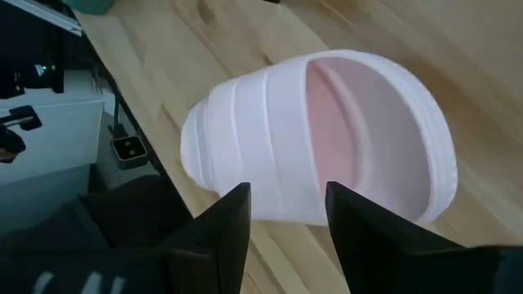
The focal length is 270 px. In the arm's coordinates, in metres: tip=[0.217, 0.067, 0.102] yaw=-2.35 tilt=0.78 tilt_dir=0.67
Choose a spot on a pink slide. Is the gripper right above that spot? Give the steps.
Pink slide: pixel (328, 130)
Where the gripper would land: (357, 161)
Gap right in the image ≈ -0.018 m
Gap up in the image ≈ 0.016 m
Image right, in the arm's axes = (cos(yaw), sin(yaw)) = (cos(-2.35), sin(-2.35)) = (-0.703, -0.711)
Image up, in the arm's axes = (-sin(yaw), cos(yaw)) = (0.711, -0.703)
Move = gap right × image right + gap up × image up = -0.018 × (-0.703, -0.711) + 0.016 × (0.711, -0.703) = (0.024, 0.002) m
New position = tip + move = (0.217, 0.067) + (0.024, 0.002) = (0.241, 0.069) m
Length of the move = √(0.024² + 0.002²) = 0.024 m
Lined up (within 0.02 m)? 0.024 ≥ 0.02, so no
